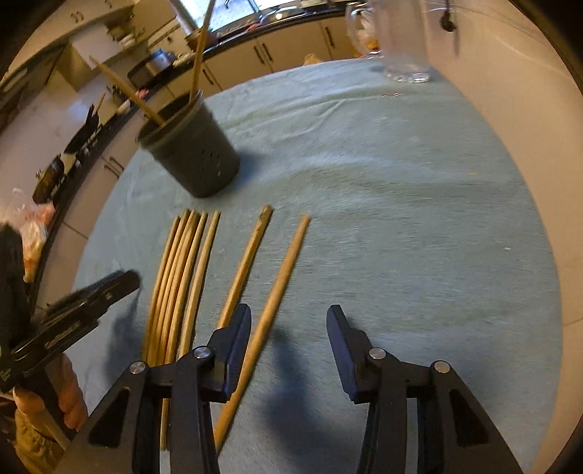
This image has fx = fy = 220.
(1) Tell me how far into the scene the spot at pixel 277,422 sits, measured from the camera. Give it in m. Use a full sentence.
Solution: In this image, the depth of the spot at pixel 277,422 is roughly 0.111 m.
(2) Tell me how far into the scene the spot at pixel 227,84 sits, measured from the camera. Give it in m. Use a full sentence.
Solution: In this image, the depth of the spot at pixel 227,84 is roughly 1.082 m.
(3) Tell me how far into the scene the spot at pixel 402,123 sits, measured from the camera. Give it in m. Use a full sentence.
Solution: In this image, the depth of the spot at pixel 402,123 is roughly 0.183 m.
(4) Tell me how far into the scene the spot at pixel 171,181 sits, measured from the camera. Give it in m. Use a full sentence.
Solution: In this image, the depth of the spot at pixel 171,181 is roughly 0.274 m.
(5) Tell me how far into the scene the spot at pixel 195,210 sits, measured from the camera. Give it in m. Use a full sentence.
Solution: In this image, the depth of the spot at pixel 195,210 is roughly 0.218 m.
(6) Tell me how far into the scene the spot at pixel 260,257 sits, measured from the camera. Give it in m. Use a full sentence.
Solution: In this image, the depth of the spot at pixel 260,257 is roughly 0.169 m.
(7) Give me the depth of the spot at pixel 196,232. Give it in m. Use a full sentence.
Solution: The photo places the spot at pixel 196,232 at a depth of 0.204 m.
